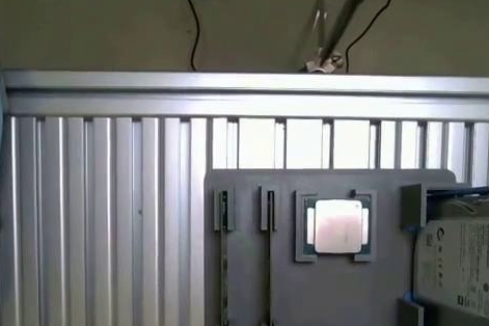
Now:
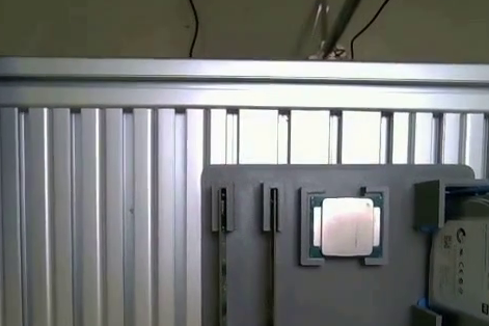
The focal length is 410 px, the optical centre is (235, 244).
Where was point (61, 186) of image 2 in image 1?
[75, 189]
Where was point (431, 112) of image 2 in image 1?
[416, 121]
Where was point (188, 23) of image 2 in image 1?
[189, 28]
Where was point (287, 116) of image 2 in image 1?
[283, 125]
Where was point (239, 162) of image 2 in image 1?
[239, 167]
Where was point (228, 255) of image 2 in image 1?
[229, 252]
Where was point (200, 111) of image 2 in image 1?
[203, 120]
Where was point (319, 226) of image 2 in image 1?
[312, 226]
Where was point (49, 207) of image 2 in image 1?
[64, 208]
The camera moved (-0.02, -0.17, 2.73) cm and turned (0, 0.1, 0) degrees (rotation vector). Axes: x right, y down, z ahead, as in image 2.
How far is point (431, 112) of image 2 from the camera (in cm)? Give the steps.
In image 1: (416, 121)
Lens distortion: small
Without the rotation = (416, 121) rotated by (0, -0.1, 0) degrees = (415, 121)
Disparity in x = 415 - 431 = -16 px
Pixels from centre = 415 - 235 = 180 px
Depth = (focal length * move right - pixels from centre * move ahead) / disparity = (410 * (-0.02) - 180 * 2.73) / (-16) = (-8.2 - 491.4) / (-16) = -499.6 / (-16) = 31.2 cm
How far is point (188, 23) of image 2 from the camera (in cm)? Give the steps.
In image 1: (189, 28)
Lens distortion: small
Without the rotation = (189, 28) rotated by (0, -0.1, 0) degrees = (188, 28)
Disparity in y = 28 - 23 = 5 px, too small to triangulate
Depth ~ 112.6 cm
